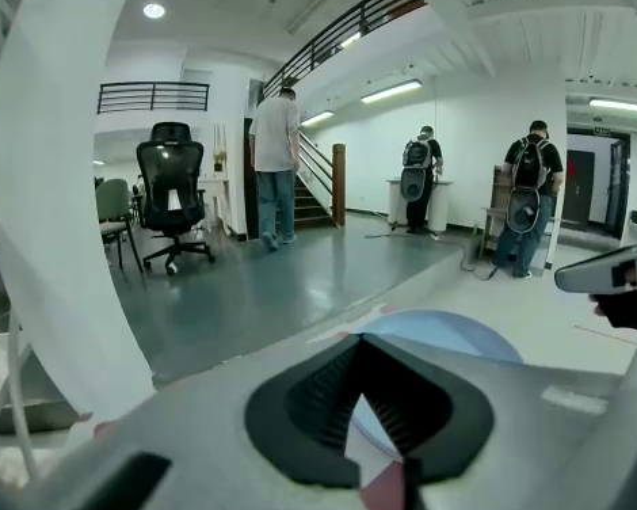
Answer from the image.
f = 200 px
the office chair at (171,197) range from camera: 1.41 m
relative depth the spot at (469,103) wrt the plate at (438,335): 1.65 m
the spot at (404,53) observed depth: 1.66 m
